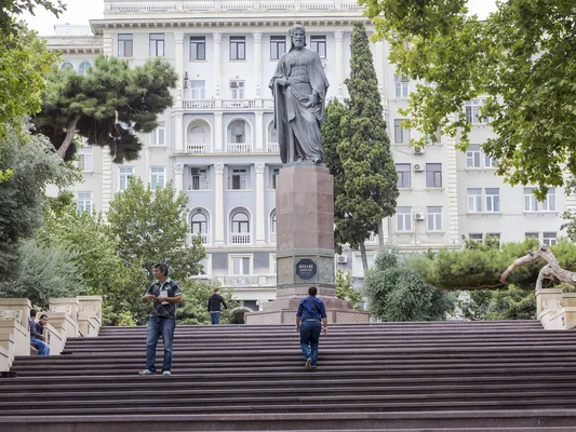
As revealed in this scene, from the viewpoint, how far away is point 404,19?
21.7 meters

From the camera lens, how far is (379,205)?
59991 mm

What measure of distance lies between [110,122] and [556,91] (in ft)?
68.4

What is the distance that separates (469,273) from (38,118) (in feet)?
48.3

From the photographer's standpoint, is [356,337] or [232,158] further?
[232,158]

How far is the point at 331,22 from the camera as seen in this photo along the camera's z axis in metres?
74.3

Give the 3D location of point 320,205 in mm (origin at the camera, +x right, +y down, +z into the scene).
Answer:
(794, -251, 31025)

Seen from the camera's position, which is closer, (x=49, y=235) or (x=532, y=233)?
(x=49, y=235)

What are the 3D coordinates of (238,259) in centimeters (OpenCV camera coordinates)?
(-282, 249, 7203)

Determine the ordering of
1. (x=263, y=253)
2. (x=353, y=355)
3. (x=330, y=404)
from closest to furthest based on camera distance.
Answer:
(x=330, y=404)
(x=353, y=355)
(x=263, y=253)

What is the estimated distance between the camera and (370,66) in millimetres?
62057

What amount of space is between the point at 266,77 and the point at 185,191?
338 inches

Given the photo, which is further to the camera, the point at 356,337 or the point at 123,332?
the point at 123,332

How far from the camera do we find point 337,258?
239 ft

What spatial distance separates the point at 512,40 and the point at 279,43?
52.2 meters

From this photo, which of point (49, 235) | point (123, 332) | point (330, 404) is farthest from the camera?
point (49, 235)

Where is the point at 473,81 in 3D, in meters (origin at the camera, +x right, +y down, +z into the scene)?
(3.66, -2.65, 24.95)

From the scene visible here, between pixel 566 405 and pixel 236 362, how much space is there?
633 cm

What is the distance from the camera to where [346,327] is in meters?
27.5

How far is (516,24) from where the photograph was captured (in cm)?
2240

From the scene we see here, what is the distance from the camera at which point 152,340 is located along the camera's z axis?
19.0m

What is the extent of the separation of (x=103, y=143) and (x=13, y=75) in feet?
60.3

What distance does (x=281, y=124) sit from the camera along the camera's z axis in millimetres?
31472
